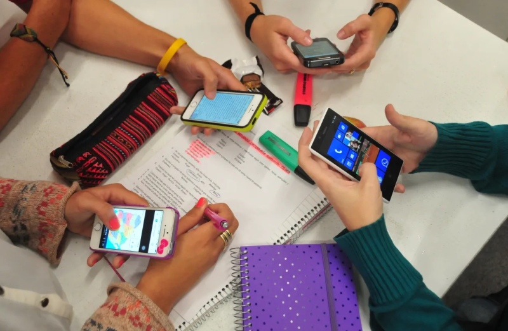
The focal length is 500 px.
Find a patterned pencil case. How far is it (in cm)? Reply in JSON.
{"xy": [115, 132], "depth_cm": 73.4}
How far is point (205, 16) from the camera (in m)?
0.872
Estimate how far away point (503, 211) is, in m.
0.701
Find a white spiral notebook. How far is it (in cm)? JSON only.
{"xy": [234, 187], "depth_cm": 72.9}
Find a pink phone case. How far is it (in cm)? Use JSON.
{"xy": [172, 238], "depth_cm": 65.9}
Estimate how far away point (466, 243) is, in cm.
68.4
